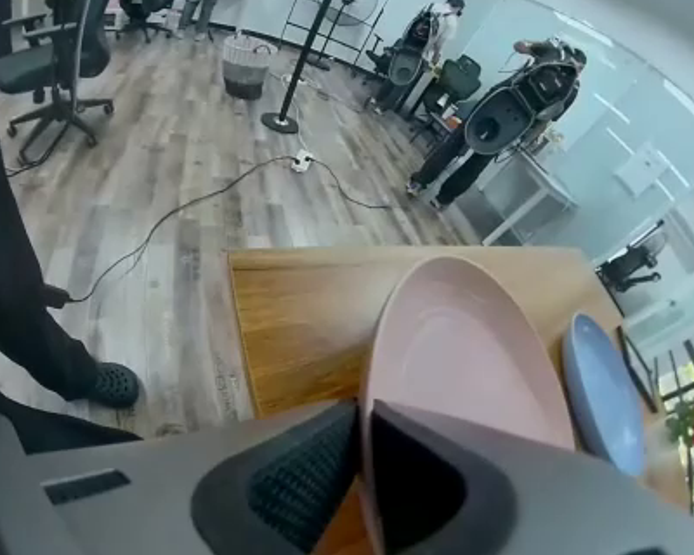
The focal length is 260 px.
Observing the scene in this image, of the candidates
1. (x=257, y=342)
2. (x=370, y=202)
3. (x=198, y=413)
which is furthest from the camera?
(x=370, y=202)

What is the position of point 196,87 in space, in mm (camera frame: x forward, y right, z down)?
(1640, -1190, -1477)

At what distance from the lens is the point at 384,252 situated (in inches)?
9.60

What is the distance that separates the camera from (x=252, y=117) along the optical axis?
168.6 cm

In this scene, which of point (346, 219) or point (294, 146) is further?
point (294, 146)

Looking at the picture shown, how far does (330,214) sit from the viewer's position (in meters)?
1.429

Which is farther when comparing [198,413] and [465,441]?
[198,413]

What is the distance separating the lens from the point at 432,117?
2.609m

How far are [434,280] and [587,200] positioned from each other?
2.911 metres

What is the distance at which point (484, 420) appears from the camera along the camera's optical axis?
157 millimetres

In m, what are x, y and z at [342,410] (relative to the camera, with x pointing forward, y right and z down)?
(0.100, -0.002, 0.054)

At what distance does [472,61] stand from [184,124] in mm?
2922

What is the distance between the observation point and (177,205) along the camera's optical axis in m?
1.042

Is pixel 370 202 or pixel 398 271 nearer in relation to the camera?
pixel 398 271

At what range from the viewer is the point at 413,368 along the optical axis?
151 millimetres

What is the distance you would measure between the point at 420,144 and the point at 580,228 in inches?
76.59

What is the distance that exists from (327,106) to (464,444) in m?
2.867

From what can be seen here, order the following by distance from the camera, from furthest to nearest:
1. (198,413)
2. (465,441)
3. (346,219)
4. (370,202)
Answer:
(370,202), (346,219), (198,413), (465,441)

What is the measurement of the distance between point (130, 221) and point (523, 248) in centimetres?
131.4

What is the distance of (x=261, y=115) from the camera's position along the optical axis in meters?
1.745

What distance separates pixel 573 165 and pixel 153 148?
11.102 ft

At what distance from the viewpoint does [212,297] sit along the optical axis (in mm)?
900

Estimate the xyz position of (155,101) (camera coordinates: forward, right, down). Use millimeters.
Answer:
(1359, -1309, -1181)
